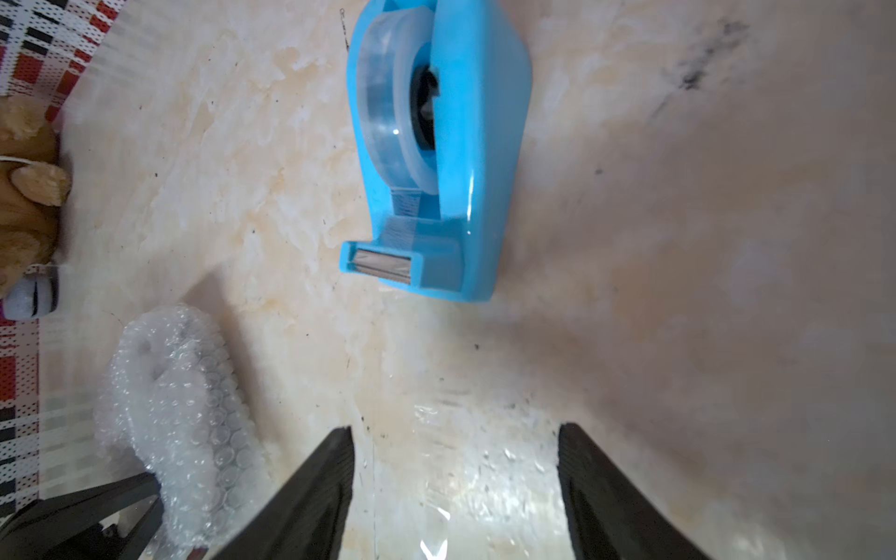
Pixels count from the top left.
Pushed sideways the short way to the frame's border, which border does the bubble wrap seen at column 172, row 413 hit, right or left? -> left
Which way should I slide the picture under the crop box to centre the bubble wrap seen at column 172, row 413, left or right? -> right
